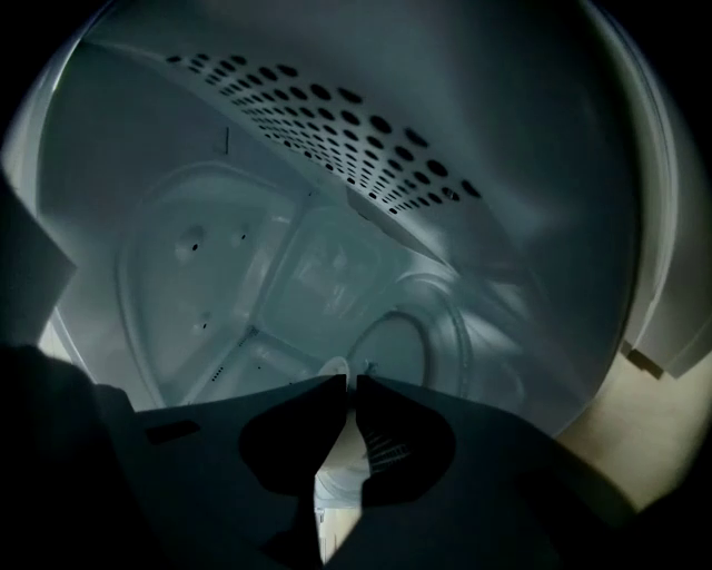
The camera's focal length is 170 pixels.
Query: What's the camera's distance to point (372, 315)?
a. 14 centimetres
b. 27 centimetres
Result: b. 27 centimetres
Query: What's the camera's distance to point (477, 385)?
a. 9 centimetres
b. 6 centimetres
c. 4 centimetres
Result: a. 9 centimetres
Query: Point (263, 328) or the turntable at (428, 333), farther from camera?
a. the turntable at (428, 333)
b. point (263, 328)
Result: b. point (263, 328)
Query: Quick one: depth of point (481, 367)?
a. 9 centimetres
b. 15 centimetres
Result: a. 9 centimetres
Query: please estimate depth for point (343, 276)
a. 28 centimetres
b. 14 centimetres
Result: a. 28 centimetres
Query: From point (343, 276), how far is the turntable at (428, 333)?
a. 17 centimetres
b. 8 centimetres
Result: a. 17 centimetres
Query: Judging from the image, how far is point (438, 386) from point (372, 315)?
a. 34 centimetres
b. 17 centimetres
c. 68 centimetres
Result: b. 17 centimetres
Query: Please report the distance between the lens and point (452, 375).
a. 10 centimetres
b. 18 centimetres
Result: a. 10 centimetres
